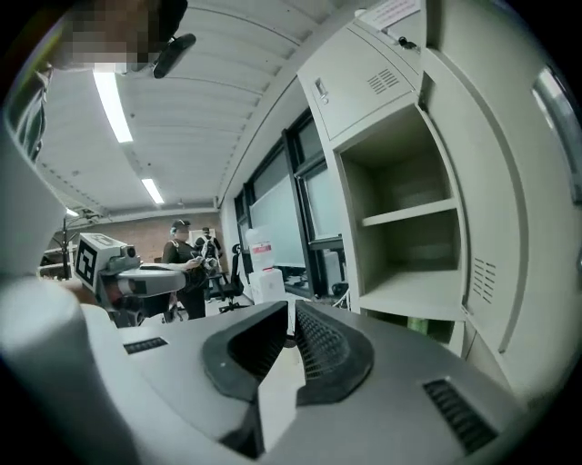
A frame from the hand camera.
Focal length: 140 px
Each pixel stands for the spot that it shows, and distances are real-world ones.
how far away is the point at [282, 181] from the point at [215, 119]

1.30 m

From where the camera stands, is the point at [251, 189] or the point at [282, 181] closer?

The point at [282, 181]

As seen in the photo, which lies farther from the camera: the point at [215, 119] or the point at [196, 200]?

The point at [196, 200]

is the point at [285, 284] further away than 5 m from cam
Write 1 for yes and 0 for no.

0

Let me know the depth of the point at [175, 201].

3.21 m

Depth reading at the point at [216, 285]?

1.93 m

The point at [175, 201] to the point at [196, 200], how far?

0.62 m

